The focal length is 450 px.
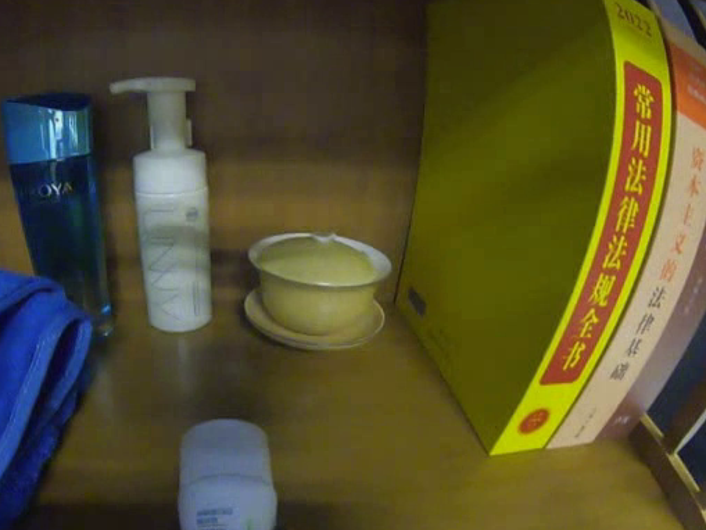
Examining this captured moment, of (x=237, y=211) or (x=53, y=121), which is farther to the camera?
(x=237, y=211)

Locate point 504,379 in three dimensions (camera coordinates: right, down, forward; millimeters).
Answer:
(77, 59, 210)

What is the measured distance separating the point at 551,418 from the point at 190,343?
218mm

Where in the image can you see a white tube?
(224, 516)

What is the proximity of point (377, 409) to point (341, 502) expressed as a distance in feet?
0.230

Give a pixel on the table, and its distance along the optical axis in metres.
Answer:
(440, 473), 0.195 metres

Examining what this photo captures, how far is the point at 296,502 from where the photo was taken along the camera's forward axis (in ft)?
0.552

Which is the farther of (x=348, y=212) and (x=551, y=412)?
(x=348, y=212)

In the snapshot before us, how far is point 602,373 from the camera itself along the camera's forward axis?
196mm

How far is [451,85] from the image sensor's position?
0.255 meters

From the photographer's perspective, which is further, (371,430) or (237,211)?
(237,211)

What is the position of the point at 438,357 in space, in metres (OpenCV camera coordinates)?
(0.055, 0.062, 0.275)

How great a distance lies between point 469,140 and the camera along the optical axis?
0.245m

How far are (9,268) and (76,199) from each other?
117 mm

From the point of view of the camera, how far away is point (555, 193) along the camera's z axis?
0.590ft

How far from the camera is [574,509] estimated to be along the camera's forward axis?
0.178 m

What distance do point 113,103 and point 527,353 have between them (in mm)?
282

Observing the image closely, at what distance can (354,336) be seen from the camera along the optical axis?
0.277m

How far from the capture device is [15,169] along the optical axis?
0.207 meters
